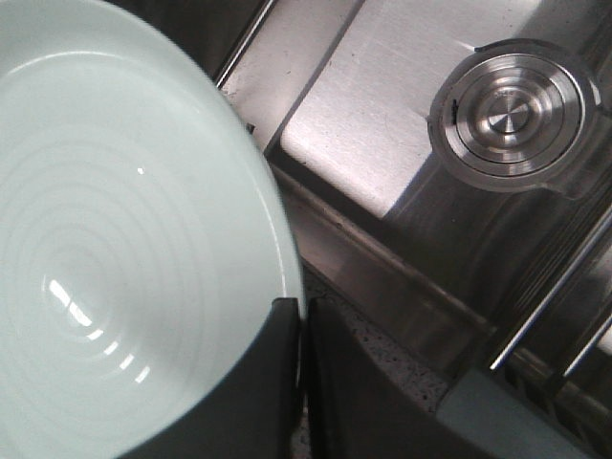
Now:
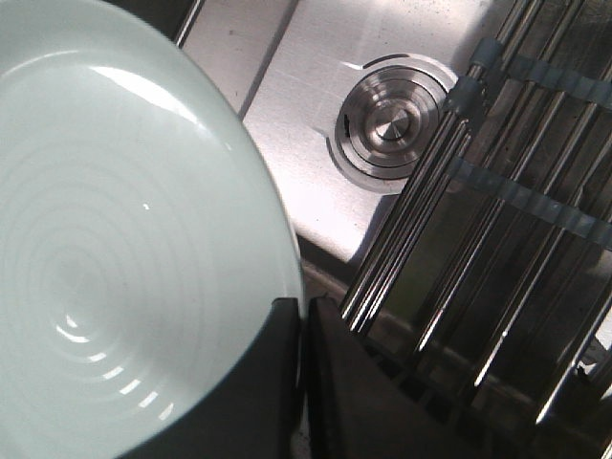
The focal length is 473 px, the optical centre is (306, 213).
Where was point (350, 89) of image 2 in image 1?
[462, 72]
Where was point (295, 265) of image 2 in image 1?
moved
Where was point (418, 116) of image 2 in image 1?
[539, 111]
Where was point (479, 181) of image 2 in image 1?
out of view
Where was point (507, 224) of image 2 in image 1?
out of view
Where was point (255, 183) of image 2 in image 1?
moved
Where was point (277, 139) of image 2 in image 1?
[372, 118]
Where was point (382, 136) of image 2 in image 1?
[494, 127]
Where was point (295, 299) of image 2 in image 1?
on the gripper
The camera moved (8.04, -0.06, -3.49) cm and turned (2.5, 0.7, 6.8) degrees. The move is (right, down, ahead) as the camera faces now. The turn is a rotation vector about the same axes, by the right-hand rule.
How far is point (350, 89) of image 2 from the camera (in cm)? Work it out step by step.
Match in image 1: (462, 72)
Lens distortion: small
With the camera's turn undone = (462, 72) rotated by (-2.5, -0.7, -6.8) degrees = (437, 78)
Shift in x = 437 - 350 = 87 px
Pixels from centre = 437 - 306 = 131 px
Depth = (focal length × move right - pixels from centre × move ahead) / shift = (473 × 8.04 - 131 × (-3.49)) / 87 = (3802.92 - (-457.19)) / 87 = 4260.11 / 87 = 49.0 cm
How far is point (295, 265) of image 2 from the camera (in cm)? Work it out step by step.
Match in image 1: it moved, so can't triangulate
Depth by eye ≈ 12.3 cm
